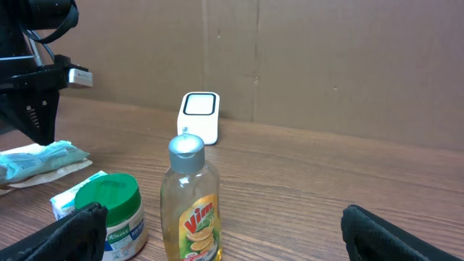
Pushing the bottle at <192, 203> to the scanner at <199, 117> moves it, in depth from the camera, farther
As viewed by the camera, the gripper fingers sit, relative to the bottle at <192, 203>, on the right.
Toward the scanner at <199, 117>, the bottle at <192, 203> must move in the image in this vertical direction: up.
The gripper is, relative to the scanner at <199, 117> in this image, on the right.
